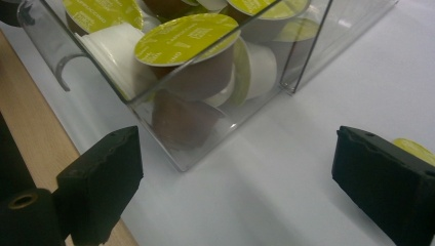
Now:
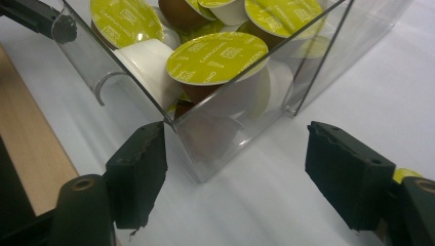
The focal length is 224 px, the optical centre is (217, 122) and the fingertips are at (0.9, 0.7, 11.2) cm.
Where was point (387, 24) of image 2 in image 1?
[387, 0]
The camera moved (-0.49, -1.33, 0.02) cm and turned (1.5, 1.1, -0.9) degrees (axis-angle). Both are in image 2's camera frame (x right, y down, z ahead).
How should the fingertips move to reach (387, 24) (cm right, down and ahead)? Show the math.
In image 1: (387, 0)
Lens distortion: small
With the camera's turn undone = (387, 0) rotated by (-1.5, -1.1, 0.9) degrees = (380, 12)
Shift in y = 12 - 24 = -12 px
Pixels from centre = 12 - 122 = -110 px
Depth = (focal length * move down - pixels from centre * move ahead) / shift = (224 * (-1.33) - (-110) * 0.02) / (-12) = (-297.92 - (-2.2)) / (-12) = -295.72 / (-12) = 24.6 cm
Right of the camera ~ 18.9 cm
Down from the camera ~ -11.0 cm
From the fingertips = (right, down, depth) - fingertips = (18.9, -11.0, 24.6) - (0.9, 0.7, 11.2) = (18.0, -11.7, 13.4) cm
Is that point where the fingertips would close? no
